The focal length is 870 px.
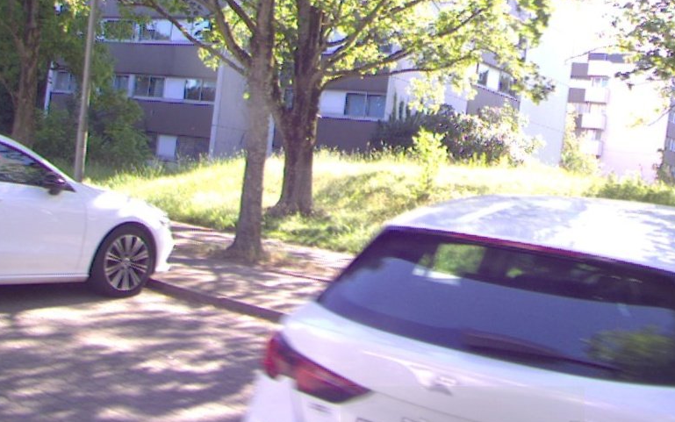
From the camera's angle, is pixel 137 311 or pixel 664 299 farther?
pixel 137 311

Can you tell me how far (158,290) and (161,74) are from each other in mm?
39194

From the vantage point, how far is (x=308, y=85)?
17273mm

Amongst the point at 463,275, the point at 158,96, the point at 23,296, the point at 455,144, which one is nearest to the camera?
the point at 463,275

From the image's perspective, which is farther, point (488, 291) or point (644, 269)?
point (488, 291)

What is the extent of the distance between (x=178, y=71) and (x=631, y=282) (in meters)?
44.9

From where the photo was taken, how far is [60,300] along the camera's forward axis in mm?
7883

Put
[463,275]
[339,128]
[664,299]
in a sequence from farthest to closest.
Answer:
[339,128] > [463,275] > [664,299]

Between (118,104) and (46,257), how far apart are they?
20790 millimetres

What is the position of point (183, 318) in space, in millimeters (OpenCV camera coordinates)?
(-1312, 888, 7670)

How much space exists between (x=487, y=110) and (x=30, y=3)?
79.1ft

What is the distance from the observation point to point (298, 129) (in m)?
17.4

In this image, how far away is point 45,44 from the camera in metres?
24.3

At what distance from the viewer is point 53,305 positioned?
7635 millimetres

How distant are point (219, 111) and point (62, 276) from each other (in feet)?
120

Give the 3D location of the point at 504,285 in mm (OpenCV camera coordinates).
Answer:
(504, 214, 2571)

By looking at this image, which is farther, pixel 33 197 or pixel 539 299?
pixel 33 197

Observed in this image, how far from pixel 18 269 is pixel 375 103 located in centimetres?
3357

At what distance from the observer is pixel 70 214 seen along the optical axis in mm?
7737

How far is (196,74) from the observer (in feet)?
147

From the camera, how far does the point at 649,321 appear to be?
233cm

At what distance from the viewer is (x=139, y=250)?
8363 millimetres

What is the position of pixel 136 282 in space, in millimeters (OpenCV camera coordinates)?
(-1868, 641, 8387)
